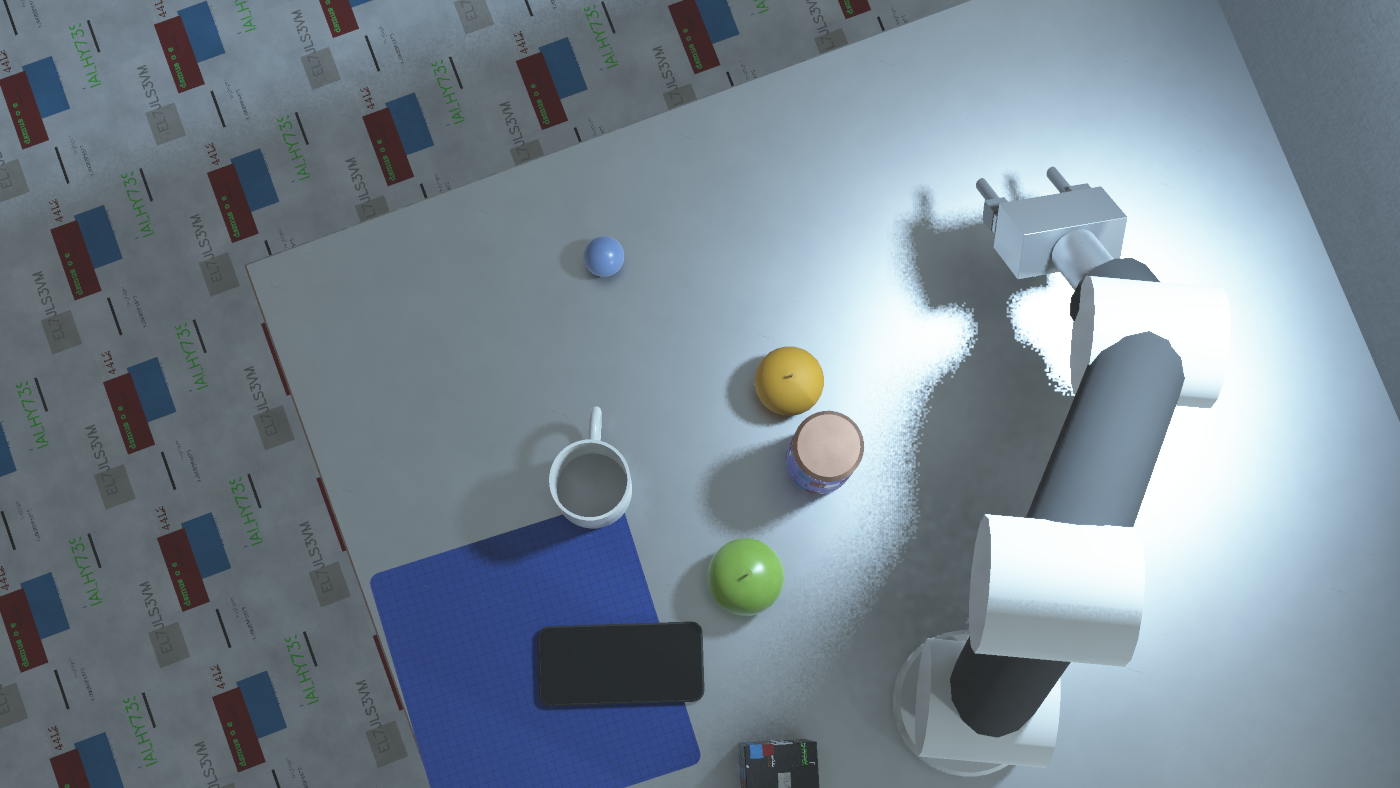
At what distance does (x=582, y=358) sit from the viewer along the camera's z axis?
208.1 cm

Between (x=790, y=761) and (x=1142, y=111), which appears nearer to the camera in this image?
(x=790, y=761)

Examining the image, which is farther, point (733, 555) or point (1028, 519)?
point (733, 555)

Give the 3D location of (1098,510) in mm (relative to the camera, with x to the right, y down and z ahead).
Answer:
(303, 89, 1614)

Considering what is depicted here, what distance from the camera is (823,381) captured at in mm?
2043

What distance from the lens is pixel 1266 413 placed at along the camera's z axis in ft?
6.835

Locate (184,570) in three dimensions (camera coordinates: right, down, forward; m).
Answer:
(-0.686, 0.235, 2.822)

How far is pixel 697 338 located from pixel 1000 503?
33.7 centimetres

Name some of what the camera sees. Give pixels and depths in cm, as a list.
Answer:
- phone [621, 663]: 203.0 cm
- mug [591, 479]: 205.9 cm

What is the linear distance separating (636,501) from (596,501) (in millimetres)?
39

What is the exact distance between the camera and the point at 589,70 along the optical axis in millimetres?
2931

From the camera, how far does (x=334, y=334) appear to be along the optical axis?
6.825 ft

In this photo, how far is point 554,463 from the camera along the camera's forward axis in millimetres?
1974

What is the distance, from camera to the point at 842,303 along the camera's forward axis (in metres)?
2.093

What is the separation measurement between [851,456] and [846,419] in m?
0.035

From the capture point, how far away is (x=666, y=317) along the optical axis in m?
2.088

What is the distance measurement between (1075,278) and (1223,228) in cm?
30.7

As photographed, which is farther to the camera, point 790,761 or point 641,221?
point 641,221
